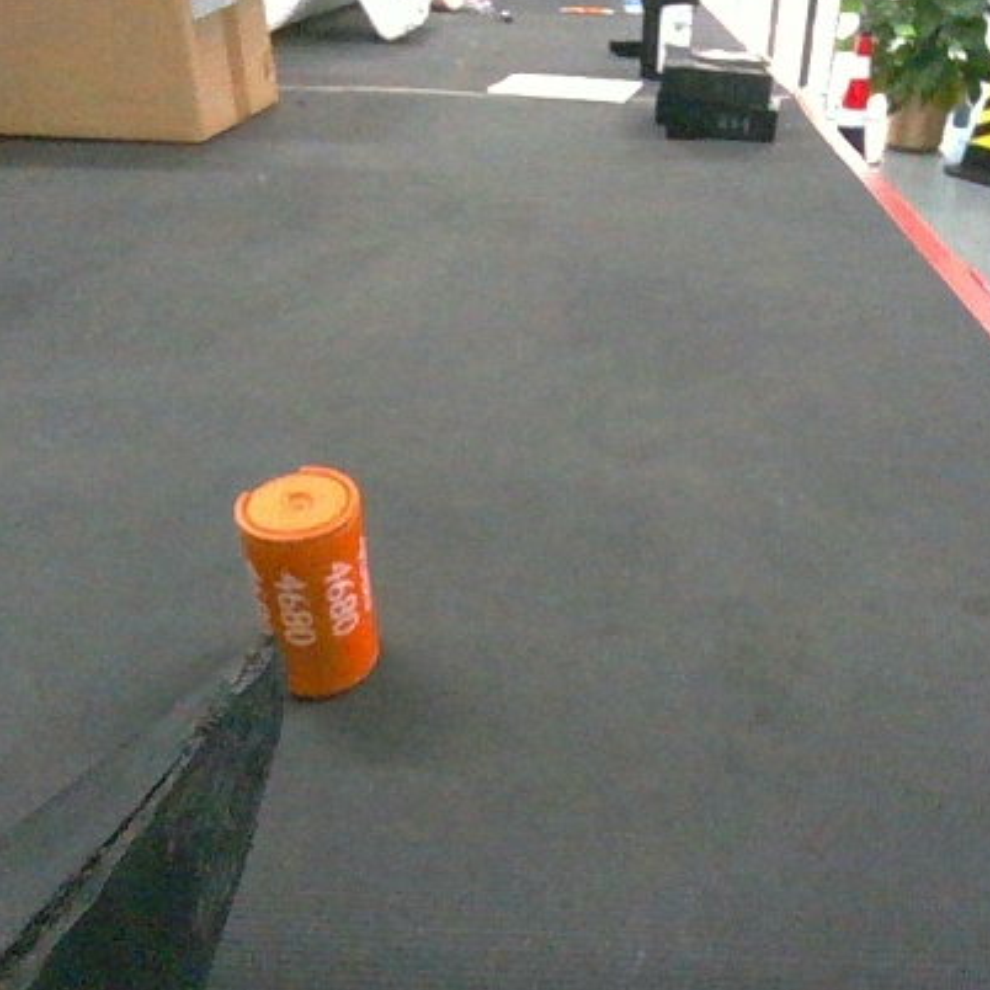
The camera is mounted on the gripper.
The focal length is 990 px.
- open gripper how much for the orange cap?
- 41 mm
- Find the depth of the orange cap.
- 362 mm
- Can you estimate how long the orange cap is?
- 90 mm
